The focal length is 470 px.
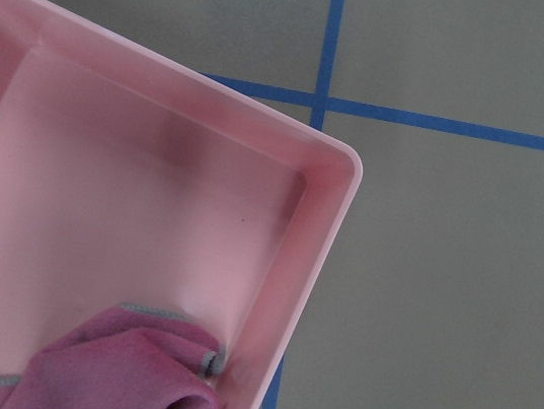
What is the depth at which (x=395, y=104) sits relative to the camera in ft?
1.15

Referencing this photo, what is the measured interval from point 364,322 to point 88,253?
206 mm

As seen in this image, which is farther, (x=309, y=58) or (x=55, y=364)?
(x=309, y=58)

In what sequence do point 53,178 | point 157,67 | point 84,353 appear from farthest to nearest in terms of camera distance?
1. point 53,178
2. point 84,353
3. point 157,67

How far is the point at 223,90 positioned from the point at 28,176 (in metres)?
0.17

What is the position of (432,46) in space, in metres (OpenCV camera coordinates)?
(0.122, -0.120, 0.353)

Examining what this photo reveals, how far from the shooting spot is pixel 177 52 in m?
0.34

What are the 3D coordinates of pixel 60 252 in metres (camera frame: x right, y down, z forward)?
(-0.149, 0.034, 0.330)

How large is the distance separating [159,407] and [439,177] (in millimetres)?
252

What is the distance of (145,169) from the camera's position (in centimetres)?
33.4

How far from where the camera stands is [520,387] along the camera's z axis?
361mm

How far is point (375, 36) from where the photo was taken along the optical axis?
0.35m

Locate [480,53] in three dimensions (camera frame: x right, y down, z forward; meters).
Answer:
(0.160, -0.116, 0.356)

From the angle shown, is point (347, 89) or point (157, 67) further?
point (347, 89)

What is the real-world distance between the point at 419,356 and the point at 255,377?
0.491 feet

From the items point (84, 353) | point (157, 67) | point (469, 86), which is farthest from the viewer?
point (469, 86)

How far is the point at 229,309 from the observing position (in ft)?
1.12

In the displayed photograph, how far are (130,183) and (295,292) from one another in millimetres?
149

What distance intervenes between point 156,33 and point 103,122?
0.07 meters

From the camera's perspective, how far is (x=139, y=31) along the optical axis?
1.096ft

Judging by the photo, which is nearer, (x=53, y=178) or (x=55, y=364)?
(x=55, y=364)

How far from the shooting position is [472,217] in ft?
1.17

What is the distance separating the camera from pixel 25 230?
32.8 centimetres
